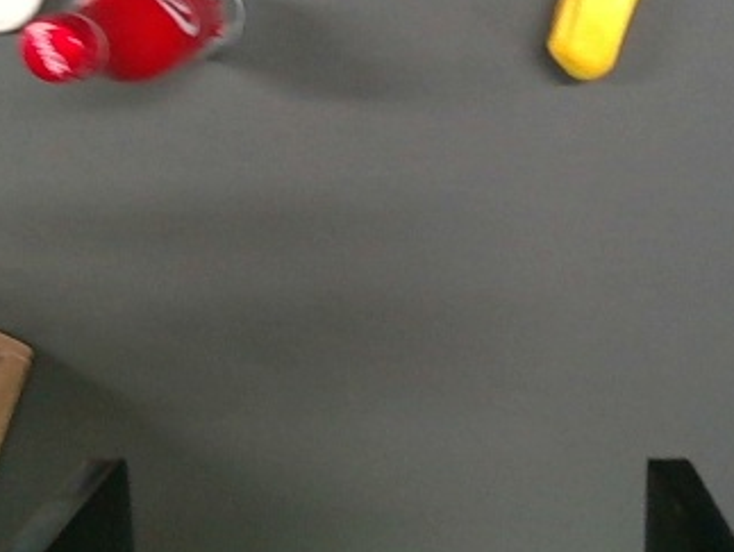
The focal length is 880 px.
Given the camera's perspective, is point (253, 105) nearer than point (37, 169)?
Yes

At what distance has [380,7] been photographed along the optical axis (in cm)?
50.8

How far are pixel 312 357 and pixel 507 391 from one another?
0.133m

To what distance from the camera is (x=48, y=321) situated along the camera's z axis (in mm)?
617

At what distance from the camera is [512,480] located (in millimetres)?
617

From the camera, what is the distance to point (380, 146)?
540mm

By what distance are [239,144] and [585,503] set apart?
33.9cm

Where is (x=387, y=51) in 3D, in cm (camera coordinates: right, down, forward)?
(1.2, -13.6, 51.7)

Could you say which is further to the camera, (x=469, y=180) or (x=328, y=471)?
(x=328, y=471)

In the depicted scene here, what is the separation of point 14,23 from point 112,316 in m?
0.200

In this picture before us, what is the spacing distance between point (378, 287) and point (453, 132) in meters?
0.114

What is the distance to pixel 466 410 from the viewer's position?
1.972 ft

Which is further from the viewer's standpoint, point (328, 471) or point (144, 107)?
point (328, 471)

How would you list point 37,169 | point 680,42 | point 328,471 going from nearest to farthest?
1. point 680,42
2. point 37,169
3. point 328,471

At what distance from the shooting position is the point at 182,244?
582 millimetres

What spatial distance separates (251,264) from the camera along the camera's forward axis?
0.581 m

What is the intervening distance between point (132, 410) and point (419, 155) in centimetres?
27.2

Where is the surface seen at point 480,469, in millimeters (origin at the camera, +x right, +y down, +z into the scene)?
(79, 131, 617)

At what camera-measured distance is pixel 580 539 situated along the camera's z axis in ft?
2.060

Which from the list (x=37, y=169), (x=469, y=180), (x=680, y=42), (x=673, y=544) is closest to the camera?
(x=673, y=544)

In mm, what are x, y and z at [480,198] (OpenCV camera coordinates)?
(71, -49, 544)

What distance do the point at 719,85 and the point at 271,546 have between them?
0.444m

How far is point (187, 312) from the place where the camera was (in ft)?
1.969
